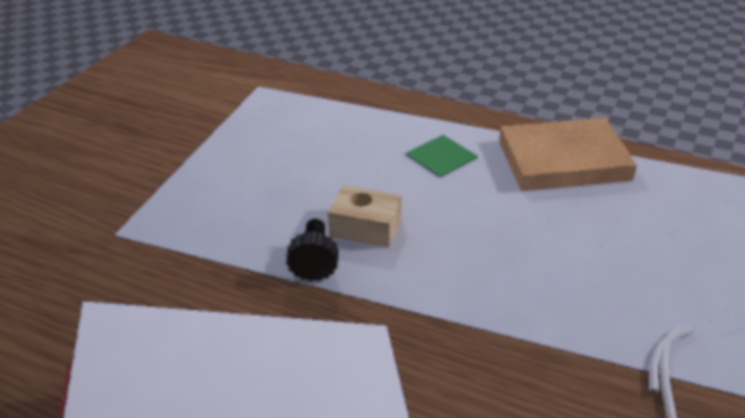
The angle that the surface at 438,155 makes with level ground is 0 degrees.
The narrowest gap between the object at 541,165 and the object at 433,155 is 1.2 inches.
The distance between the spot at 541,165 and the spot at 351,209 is 8.4 inches.
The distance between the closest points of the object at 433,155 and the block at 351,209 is 3.2 inches.
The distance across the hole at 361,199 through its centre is 0.9 inches.
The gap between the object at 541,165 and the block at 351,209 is 5.3 inches.
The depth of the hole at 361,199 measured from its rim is 0.5 inches.
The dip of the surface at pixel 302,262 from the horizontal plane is 90 degrees.
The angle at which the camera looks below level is 38 degrees.
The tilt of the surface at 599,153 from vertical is 90 degrees.
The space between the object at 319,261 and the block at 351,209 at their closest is 0.5 inches.
